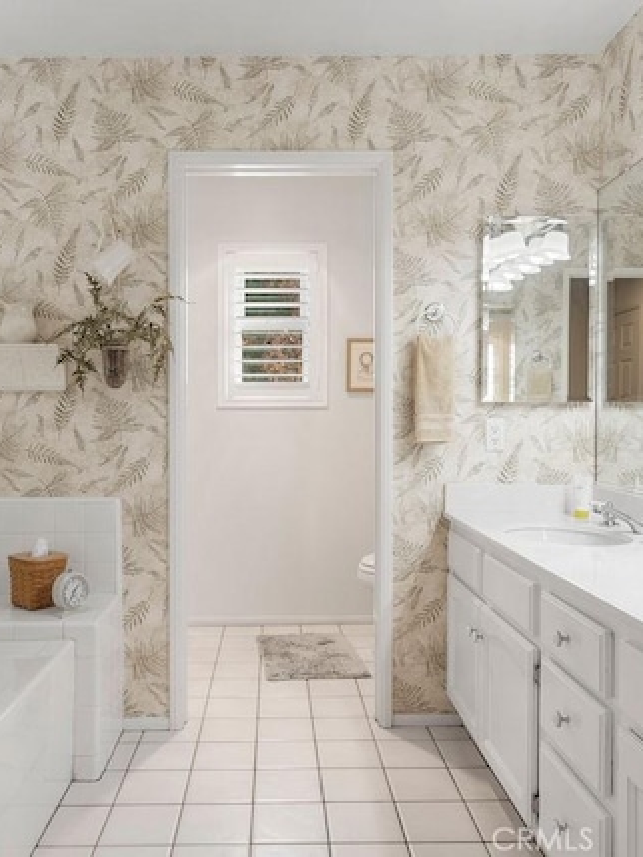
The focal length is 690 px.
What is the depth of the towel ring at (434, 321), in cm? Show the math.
Opposite edges: (416, 319), (456, 319)
Actual size ≈ 15.6 cm
Size in pixels = 456 − 416 = 40 px
Depth = focal length × actual size ÷ size in pixels = 690 × 15.6 ÷ 40 = 269.1 cm
